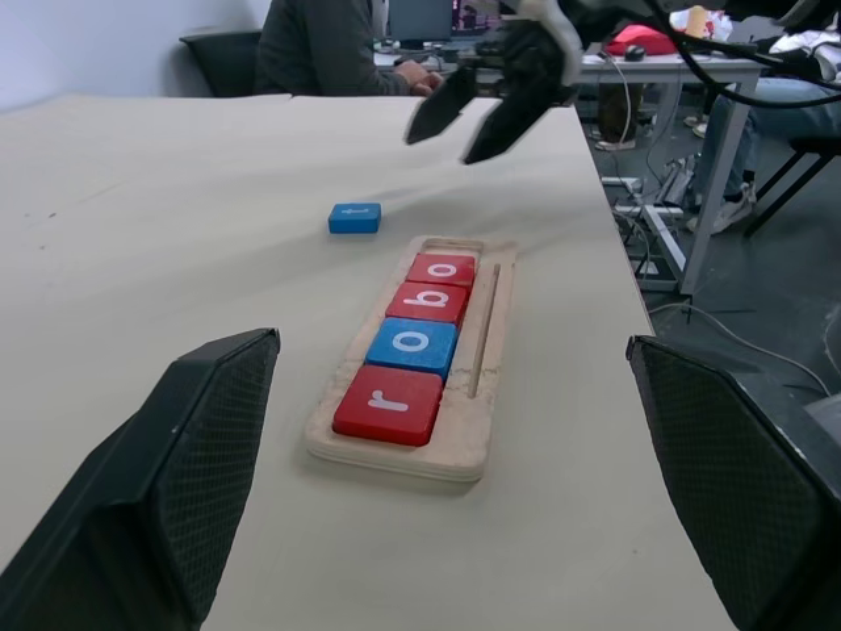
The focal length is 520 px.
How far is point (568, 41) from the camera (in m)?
0.29
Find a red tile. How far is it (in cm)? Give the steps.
Position in the image: (389, 404)
Endpoints: (345, 398), (437, 412)
Apparent size = sqrt((437 - 345)**2 + (412 - 398)**2) = 93 px
Actual size ~ 3.0 cm
Depth = focal length * actual size / apparent size = 520 * 3.0 / 93 = 16.8 cm
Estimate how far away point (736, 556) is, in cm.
6.9
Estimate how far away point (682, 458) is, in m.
0.08
